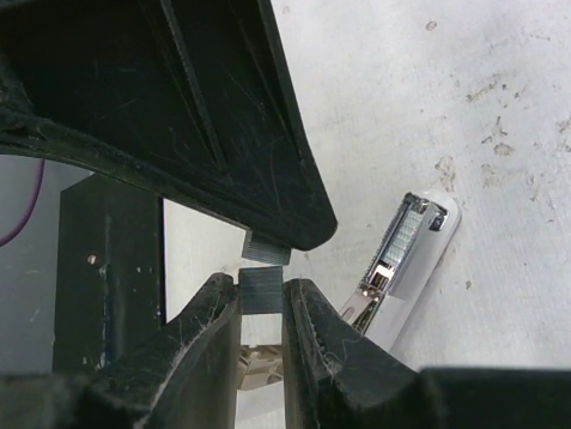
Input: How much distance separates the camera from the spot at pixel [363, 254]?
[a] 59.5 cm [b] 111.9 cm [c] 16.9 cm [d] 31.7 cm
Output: [d] 31.7 cm
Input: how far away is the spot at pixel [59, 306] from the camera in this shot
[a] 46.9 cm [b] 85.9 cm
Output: [a] 46.9 cm
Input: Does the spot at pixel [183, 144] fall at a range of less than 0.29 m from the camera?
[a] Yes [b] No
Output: [a] Yes
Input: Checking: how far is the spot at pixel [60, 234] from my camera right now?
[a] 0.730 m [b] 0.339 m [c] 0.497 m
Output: [c] 0.497 m
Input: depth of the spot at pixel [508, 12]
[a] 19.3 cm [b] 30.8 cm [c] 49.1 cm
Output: [b] 30.8 cm
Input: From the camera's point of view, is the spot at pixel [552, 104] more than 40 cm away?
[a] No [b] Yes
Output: [a] No
